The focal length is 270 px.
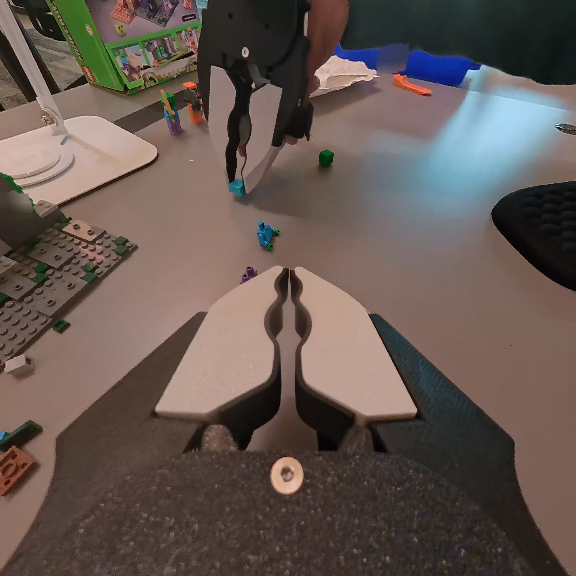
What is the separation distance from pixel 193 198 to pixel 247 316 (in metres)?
0.23

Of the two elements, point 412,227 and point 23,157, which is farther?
point 23,157

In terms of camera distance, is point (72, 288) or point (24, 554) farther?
point (72, 288)

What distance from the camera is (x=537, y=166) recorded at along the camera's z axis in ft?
1.07

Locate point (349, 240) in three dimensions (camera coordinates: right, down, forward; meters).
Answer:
(0.057, -0.043, 0.245)

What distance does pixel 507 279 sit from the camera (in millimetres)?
220

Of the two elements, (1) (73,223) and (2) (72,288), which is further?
(1) (73,223)

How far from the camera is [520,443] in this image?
0.15 metres

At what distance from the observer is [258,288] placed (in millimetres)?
108

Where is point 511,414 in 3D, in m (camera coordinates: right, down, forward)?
(0.134, 0.076, 0.160)

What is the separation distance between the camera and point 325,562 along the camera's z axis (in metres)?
0.04

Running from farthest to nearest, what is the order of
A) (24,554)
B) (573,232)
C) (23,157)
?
(23,157) > (573,232) > (24,554)

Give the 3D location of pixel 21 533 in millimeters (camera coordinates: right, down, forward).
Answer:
(-123, 114, 127)

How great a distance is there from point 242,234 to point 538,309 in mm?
246

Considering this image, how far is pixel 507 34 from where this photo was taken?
215mm

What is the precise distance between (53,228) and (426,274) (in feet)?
1.06

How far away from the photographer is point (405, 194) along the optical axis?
28.7cm

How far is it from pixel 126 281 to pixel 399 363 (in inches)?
8.33

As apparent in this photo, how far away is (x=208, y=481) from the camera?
0.05m

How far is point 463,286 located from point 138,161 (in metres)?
0.35

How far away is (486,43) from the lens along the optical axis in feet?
0.73

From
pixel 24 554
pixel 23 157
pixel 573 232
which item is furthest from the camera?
pixel 23 157

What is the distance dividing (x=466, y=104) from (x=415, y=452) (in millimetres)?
566
